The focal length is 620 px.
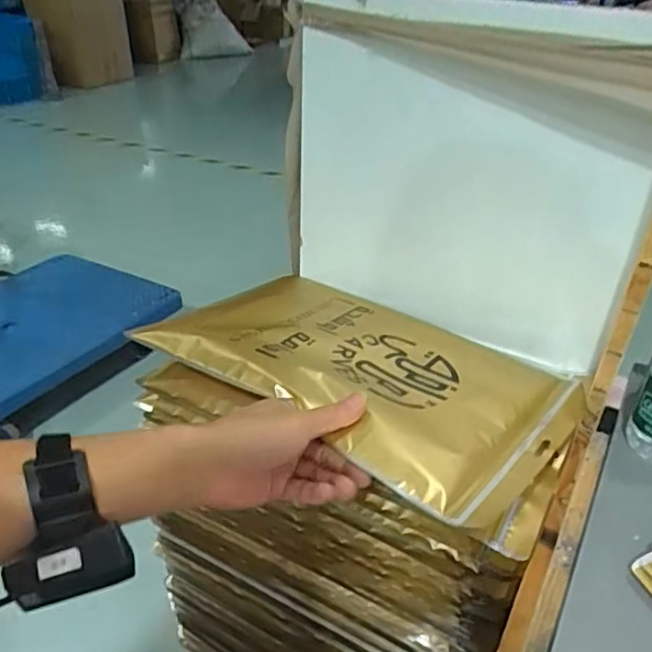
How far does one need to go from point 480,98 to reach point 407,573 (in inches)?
15.61

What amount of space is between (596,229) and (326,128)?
0.926 feet

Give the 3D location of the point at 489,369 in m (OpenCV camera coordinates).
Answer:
(0.150, 0.041, 0.567)

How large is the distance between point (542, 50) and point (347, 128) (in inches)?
8.64

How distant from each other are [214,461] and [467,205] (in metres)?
0.353

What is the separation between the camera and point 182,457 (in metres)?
0.396

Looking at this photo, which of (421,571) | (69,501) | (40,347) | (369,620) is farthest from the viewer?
(40,347)

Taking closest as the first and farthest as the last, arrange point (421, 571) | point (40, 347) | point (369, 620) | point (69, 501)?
point (69, 501) < point (421, 571) < point (369, 620) < point (40, 347)

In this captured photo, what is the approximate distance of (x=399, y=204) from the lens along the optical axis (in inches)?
25.66

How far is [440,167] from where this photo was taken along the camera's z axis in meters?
0.601

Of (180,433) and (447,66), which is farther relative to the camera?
(447,66)

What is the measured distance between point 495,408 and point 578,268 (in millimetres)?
164

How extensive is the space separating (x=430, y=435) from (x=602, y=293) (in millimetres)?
228

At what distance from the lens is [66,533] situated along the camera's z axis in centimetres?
37.0

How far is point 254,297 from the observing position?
2.091 ft

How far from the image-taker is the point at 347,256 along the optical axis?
706 mm

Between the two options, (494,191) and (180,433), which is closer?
(180,433)

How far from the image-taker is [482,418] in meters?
0.490

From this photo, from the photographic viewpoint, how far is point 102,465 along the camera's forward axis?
391 millimetres

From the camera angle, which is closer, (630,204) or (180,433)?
(180,433)

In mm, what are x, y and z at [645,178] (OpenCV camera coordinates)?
(253, -116, 503)

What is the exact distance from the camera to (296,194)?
28.12 inches

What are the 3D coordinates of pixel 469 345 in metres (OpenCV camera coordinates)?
(0.140, 0.020, 0.605)
